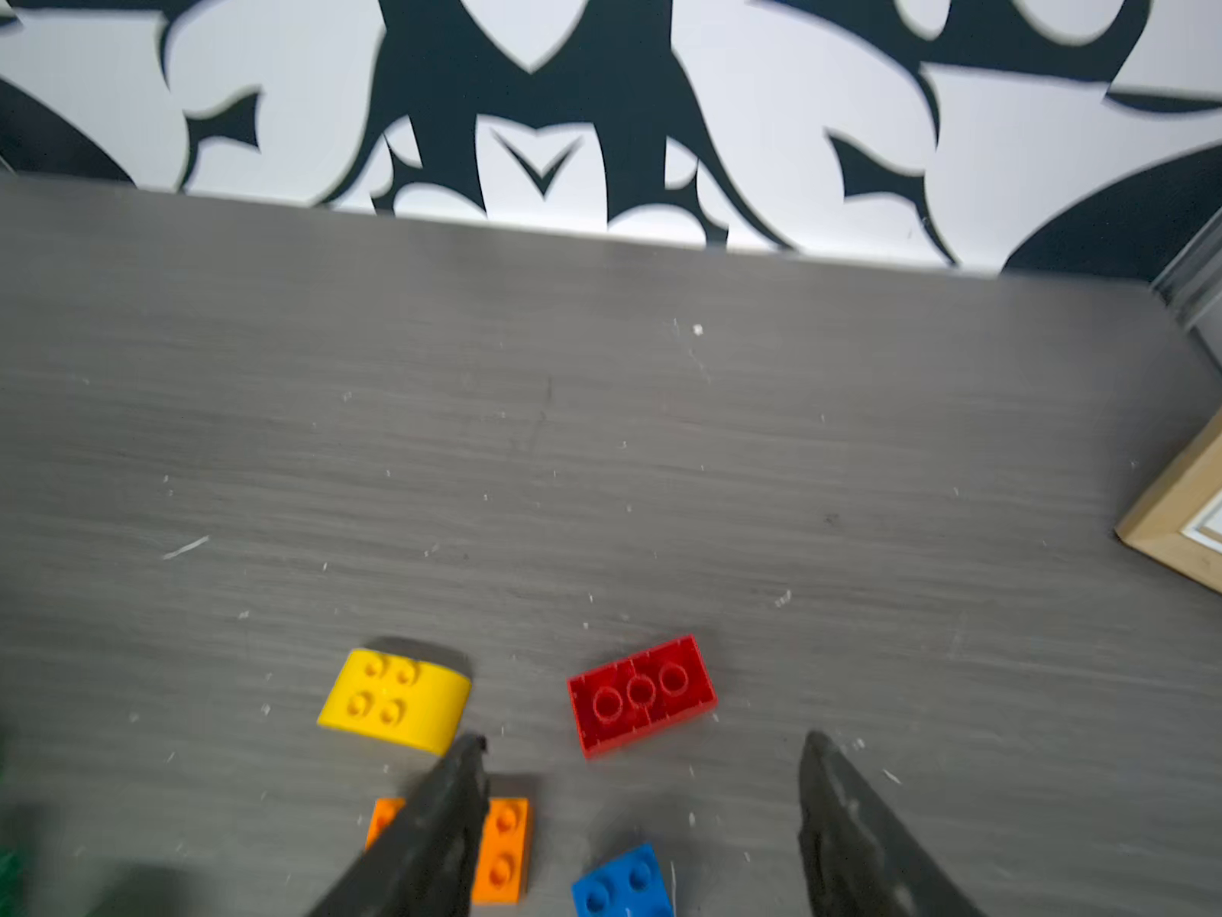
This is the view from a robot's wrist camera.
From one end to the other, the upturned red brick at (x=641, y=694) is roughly 2.4in.
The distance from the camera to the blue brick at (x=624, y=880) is 7.4in.
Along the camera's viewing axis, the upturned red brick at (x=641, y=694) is 9.1in out.
